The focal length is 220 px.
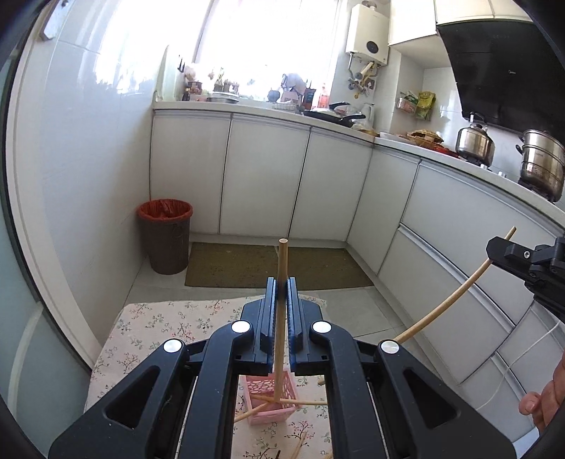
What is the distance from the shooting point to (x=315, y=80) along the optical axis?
145.1cm

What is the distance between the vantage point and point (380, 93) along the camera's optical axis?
137.9 cm

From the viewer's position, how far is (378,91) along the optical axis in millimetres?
1402

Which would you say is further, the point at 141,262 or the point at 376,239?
the point at 376,239

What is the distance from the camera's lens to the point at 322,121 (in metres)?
1.006

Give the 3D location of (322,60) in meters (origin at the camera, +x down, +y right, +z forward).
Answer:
(-1.395, 0.331, 1.388)

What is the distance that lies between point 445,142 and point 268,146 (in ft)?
3.970

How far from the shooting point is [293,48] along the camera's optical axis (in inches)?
51.63

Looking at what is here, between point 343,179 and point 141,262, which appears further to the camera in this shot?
point 343,179

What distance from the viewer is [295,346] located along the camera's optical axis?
0.072 meters

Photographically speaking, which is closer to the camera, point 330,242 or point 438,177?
point 438,177

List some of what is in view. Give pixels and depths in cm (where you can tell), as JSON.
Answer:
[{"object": "white floral-patterned cloth", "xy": [148, 335], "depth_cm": 37.3}, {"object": "pink perforated plastic basket", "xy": [268, 399]}]

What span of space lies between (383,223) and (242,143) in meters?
0.817

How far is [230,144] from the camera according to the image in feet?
3.217

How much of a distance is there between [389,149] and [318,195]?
479 mm

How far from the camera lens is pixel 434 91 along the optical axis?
1105mm

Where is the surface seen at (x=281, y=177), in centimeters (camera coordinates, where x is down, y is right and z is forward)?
(-27.1, -0.6, 111.6)

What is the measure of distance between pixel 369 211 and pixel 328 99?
95.1 centimetres
